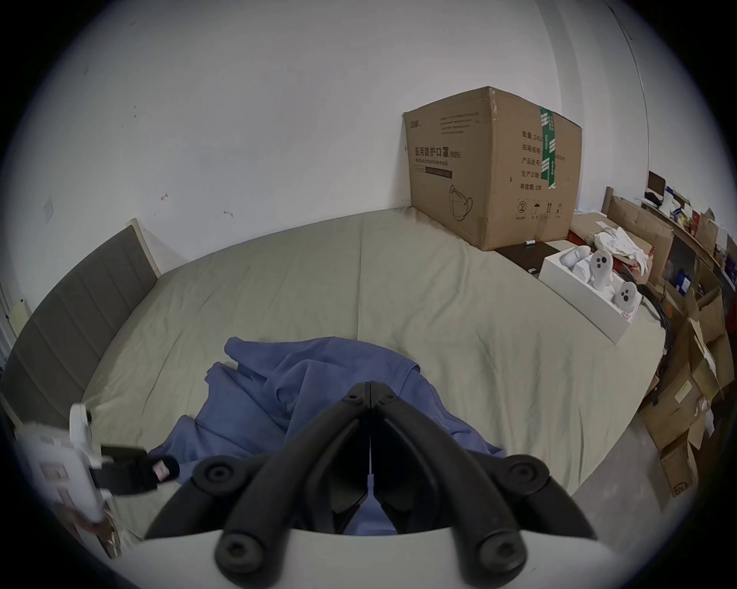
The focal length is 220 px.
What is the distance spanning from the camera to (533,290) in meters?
0.427

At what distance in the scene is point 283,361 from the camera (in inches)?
12.74

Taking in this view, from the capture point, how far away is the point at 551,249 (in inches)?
22.95

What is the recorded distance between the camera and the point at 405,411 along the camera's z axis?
0.079m

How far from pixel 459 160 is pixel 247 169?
0.885 m

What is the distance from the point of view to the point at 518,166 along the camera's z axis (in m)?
0.459

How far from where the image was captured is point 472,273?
20.02 inches

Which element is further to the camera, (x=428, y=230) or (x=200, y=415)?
(x=428, y=230)

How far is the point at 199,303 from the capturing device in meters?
0.550

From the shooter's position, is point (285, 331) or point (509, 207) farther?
point (509, 207)

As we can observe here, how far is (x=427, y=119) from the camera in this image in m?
0.657

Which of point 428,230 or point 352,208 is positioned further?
point 352,208

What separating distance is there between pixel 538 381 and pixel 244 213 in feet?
3.926

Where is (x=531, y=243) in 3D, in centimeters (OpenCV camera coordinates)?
(57.7, -18.3, 61.8)

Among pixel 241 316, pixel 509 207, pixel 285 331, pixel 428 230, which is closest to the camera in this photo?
pixel 285 331

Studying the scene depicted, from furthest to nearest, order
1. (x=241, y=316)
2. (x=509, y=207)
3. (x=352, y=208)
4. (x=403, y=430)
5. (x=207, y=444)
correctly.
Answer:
(x=352, y=208) > (x=509, y=207) > (x=241, y=316) > (x=207, y=444) > (x=403, y=430)

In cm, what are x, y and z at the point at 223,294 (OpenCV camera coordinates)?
(-43.8, -0.1, 56.7)

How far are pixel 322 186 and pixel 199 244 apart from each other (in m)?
0.710

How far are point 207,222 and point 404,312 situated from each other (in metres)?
1.055

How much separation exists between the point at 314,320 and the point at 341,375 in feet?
0.532

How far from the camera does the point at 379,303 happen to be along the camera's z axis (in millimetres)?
456

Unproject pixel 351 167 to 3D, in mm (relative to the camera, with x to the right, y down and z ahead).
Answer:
(-82, -600, 911)

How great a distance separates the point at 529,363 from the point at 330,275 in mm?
494
